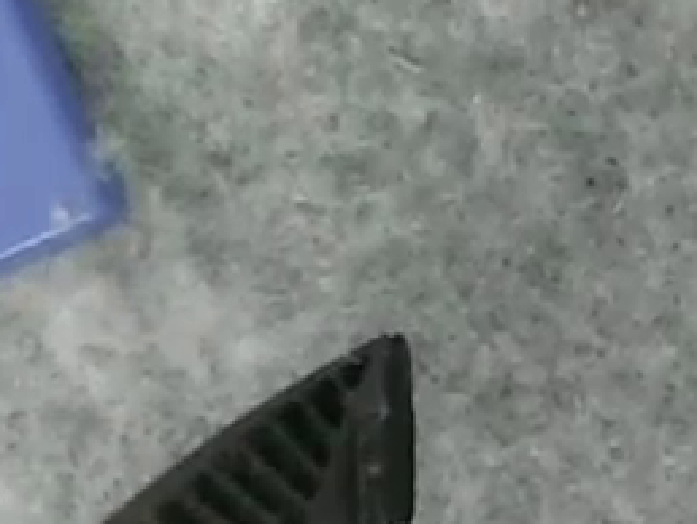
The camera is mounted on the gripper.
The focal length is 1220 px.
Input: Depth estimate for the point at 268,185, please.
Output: 5.8 in
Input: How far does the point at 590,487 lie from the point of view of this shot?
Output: 5.8 in
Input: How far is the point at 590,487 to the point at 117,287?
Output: 2.4 in
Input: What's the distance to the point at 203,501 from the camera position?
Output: 4.2 in
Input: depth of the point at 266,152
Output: 5.7 in
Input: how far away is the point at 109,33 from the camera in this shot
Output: 5.7 in
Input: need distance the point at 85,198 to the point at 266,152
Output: 0.8 in
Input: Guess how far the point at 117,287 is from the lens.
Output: 5.8 in
